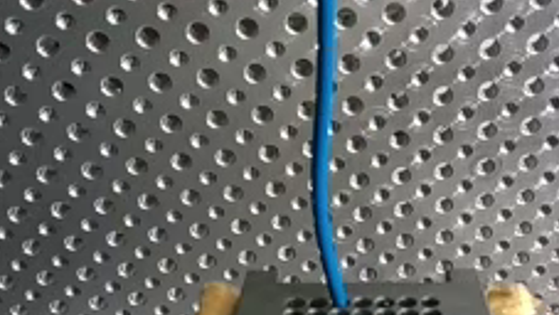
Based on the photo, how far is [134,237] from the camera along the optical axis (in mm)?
367

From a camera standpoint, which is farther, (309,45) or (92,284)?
(92,284)

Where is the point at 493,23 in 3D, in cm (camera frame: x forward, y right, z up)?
(30.4, 8.8, 5.6)

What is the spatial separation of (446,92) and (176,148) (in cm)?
12.3

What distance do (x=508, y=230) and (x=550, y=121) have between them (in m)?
0.06

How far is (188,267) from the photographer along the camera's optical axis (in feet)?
1.24

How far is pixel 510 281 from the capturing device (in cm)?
38.0

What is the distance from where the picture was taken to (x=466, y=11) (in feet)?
0.99

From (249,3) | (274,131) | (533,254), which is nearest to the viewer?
(249,3)

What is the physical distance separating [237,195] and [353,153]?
2.34 inches

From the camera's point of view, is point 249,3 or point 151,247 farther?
point 151,247

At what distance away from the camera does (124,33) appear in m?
0.31

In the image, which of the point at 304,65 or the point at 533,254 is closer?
the point at 304,65

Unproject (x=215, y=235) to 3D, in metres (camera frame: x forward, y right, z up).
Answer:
(0.365, -0.031, -0.038)

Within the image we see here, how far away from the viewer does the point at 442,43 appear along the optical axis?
1.014 feet

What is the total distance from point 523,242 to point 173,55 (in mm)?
194

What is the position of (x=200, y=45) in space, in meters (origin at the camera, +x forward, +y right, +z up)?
(0.313, -0.032, 0.046)

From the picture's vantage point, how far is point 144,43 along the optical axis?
0.31m

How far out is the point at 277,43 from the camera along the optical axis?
31.4 centimetres

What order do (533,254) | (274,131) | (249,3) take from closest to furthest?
(249,3) < (274,131) < (533,254)

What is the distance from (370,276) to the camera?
38.1 cm

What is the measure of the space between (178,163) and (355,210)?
0.09 m

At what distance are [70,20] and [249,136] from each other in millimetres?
87
